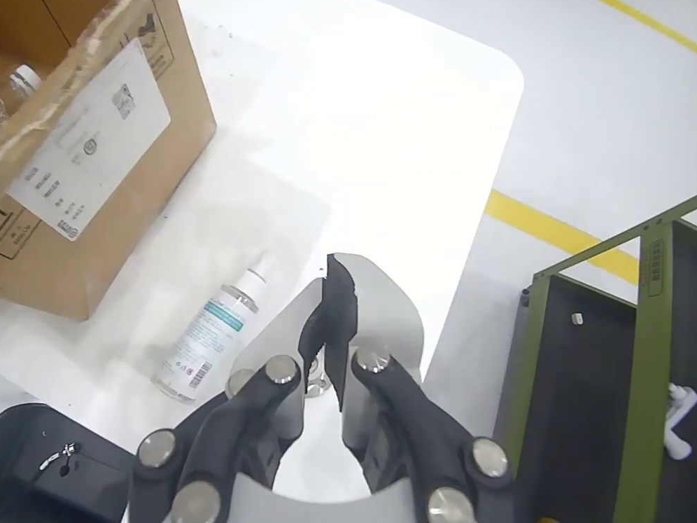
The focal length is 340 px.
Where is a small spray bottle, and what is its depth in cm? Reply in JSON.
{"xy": [208, 338], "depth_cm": 26.2}
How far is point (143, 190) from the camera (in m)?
0.289
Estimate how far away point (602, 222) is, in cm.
113.6
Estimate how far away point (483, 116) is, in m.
0.394
